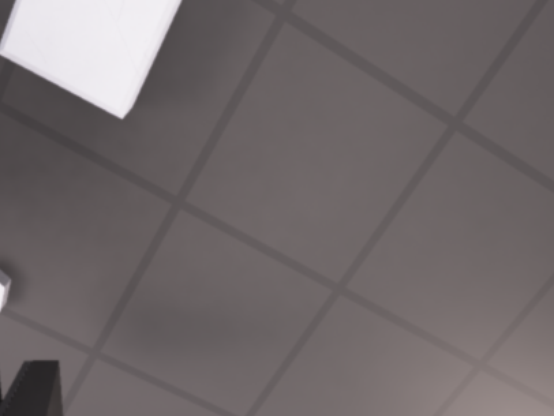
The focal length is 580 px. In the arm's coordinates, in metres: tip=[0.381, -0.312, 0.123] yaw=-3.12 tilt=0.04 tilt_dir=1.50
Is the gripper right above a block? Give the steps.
Block: at (92, 29)
Spot straight below the gripper: (50, 327)
Error right in the image ≈ 0.020 m
Error up in the image ≈ 0.080 m
Image right, in the arm's axes = (cos(yaw), sin(yaw)) = (cos(-3.12), sin(-3.12)) = (-1.000, -0.022)
Image up, in the arm's axes = (-sin(yaw), cos(yaw)) = (0.022, -1.000)
Move = error right · image right + error up · image up = 0.020 · (-1.000, -0.022) + 0.080 · (0.022, -1.000) = (-0.018, -0.080) m
New position = tip + move = (0.381, -0.312) + (-0.018, -0.080) = (0.363, -0.392) m
Distance to move = √((-0.018)² + (-0.080)²) = 0.082 m
Lined up (within 0.02 m)? 0.082 ≥ 0.02, so no
